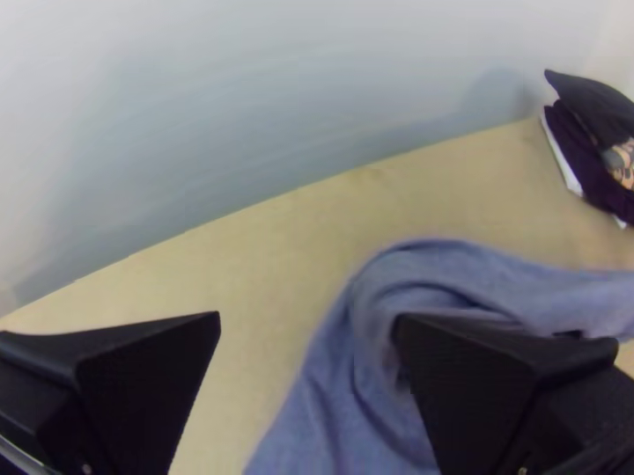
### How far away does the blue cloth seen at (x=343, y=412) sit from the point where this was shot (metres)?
About 0.22 metres

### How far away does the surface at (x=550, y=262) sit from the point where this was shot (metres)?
About 0.29 metres

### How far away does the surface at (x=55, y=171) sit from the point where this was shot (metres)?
About 0.28 metres

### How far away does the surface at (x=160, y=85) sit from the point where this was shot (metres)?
About 0.28 metres

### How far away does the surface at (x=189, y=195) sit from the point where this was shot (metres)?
About 0.43 metres

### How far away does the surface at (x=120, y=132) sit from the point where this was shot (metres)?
About 0.30 metres

